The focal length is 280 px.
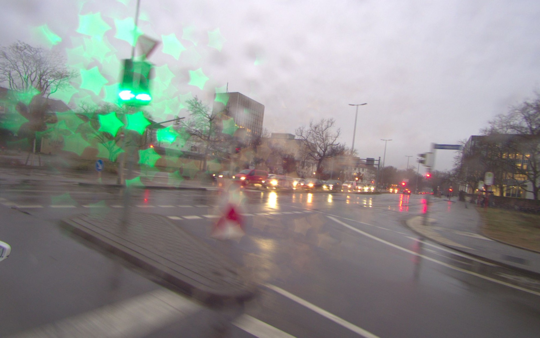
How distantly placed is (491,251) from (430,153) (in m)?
4.81

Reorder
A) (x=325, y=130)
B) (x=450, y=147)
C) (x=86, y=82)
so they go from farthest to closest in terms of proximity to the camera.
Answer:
(x=325, y=130), (x=450, y=147), (x=86, y=82)

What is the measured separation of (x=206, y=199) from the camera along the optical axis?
3.60m

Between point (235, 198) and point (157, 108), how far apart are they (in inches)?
134

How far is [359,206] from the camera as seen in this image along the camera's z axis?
17.7 meters

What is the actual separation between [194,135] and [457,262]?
43.7 meters

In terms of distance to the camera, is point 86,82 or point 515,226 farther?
point 515,226

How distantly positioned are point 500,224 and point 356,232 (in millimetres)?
10966

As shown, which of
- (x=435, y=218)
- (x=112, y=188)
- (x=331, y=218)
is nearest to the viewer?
(x=331, y=218)

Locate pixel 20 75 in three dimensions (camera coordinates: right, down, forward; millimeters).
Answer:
(-39906, -15455, 44112)

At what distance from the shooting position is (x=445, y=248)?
8.60m

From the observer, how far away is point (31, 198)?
7.76m

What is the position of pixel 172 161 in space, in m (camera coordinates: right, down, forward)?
(-19.01, -2.74, 53.58)

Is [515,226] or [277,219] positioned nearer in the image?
[277,219]

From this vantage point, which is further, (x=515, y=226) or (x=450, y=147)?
(x=515, y=226)

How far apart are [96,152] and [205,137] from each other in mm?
15961

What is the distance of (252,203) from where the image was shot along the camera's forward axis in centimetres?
380

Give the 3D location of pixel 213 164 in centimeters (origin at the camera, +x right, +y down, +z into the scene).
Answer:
(-1333, -260, 6374)

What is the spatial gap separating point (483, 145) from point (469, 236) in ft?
188

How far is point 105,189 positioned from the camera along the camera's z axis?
44.1 ft

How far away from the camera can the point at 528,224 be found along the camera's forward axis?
1458 cm

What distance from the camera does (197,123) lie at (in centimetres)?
4601

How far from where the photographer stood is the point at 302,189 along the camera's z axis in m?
30.5
